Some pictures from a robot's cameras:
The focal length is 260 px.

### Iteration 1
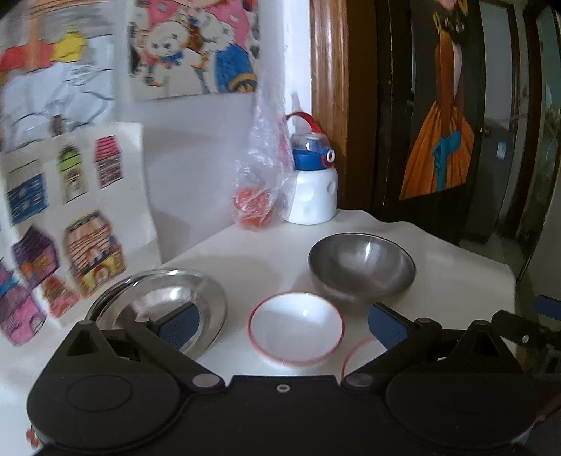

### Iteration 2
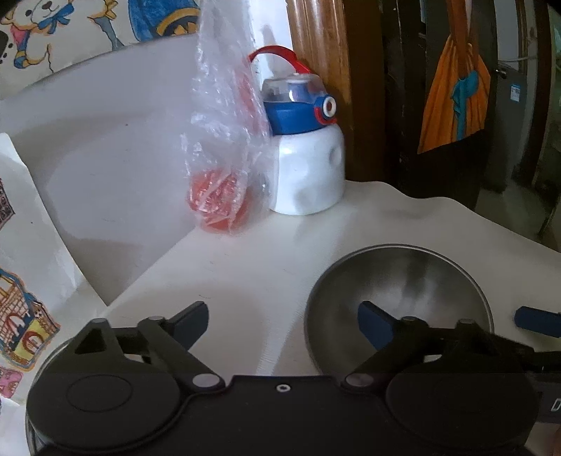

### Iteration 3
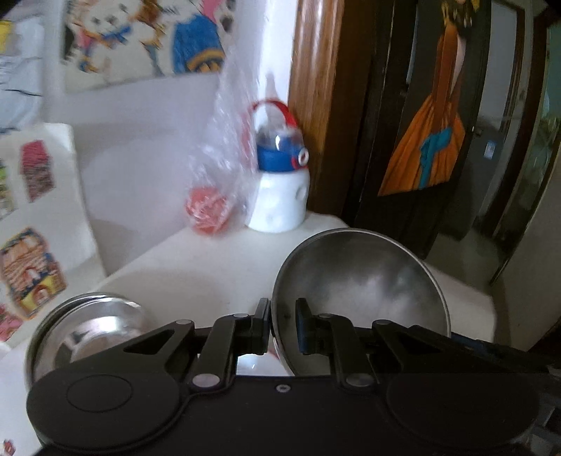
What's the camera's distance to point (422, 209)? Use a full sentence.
The estimated depth of point (422, 209) from the camera is 101.6 cm.
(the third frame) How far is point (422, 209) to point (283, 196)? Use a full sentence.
The direct distance between point (422, 209) and point (283, 196) works out to 88.6 cm.
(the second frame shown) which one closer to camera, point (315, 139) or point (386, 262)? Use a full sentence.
Of point (315, 139) and point (386, 262), the shallower in depth is point (386, 262).
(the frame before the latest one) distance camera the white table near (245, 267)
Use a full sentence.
The camera sees the white table near (245, 267) at a depth of 26.6 cm.
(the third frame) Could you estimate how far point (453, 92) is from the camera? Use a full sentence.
Relative to the camera, point (453, 92) sits at a depth of 68.4 cm.
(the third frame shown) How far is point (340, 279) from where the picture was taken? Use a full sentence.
From where the picture was taken, point (340, 279) is about 16.5 cm away.
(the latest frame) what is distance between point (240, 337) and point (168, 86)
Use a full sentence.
The distance of point (240, 337) from point (168, 86) is about 33.2 cm.
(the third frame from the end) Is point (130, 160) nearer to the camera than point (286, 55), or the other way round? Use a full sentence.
Between point (286, 55) and point (130, 160), the lens is nearest to point (130, 160).
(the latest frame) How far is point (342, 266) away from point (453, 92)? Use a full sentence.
The actual distance between point (342, 266) and point (453, 92) is close to 95.8 cm.
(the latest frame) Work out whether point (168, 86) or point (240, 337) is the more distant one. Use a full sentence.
Of point (168, 86) and point (240, 337), the more distant from the viewpoint is point (168, 86).
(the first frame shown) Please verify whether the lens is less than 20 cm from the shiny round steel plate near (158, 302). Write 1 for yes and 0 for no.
0
